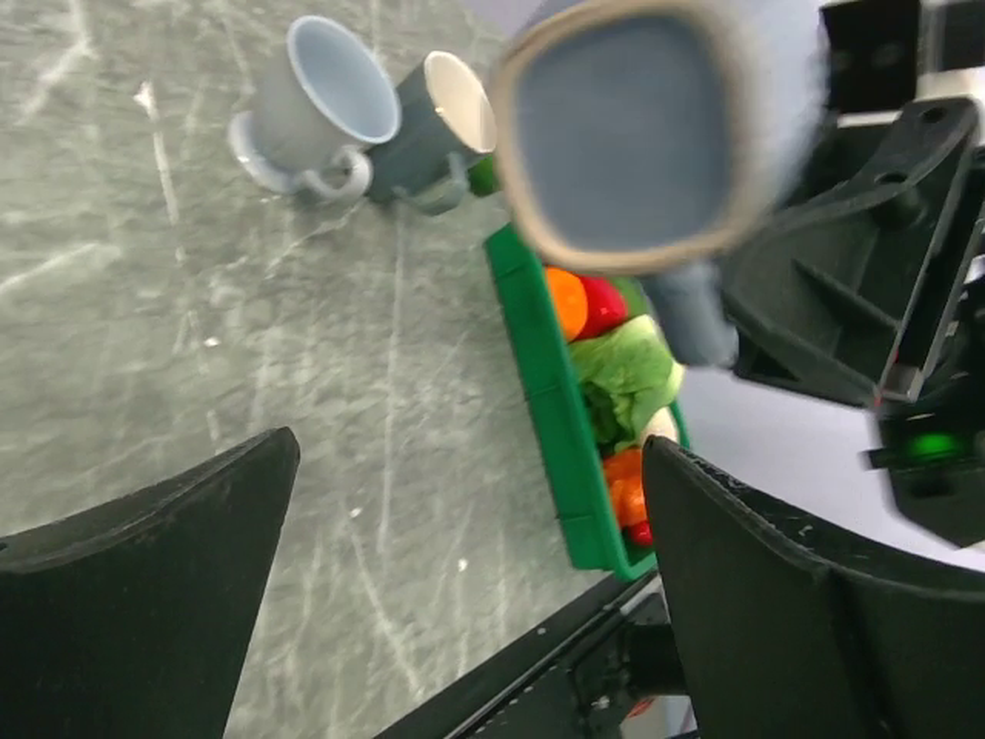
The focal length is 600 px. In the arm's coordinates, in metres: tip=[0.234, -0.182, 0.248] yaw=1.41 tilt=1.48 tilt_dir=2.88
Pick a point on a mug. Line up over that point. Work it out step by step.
Mug: at (293, 131)
Spot straight below the gripper: (96, 576)
Gap right in the image ≈ 0.000 m
Gap up in the image ≈ 0.262 m
Image right, in the arm's axes = (cos(yaw), sin(yaw)) = (cos(1.41), sin(1.41)) = (0.160, 0.987)
Image up, in the arm's axes = (-sin(yaw), cos(yaw)) = (-0.987, 0.160)
Move = gap right × image right + gap up × image up = 0.000 × (0.160, 0.987) + 0.262 × (-0.987, 0.160) = (-0.259, 0.042) m
Goal = tip + move = (0.234, -0.182) + (-0.259, 0.042) = (-0.025, -0.140) m
Length of the move = √((-0.259)² + 0.042²) = 0.262 m
Lined up already (within 0.02 m)? 0.262 ≥ 0.02, so no
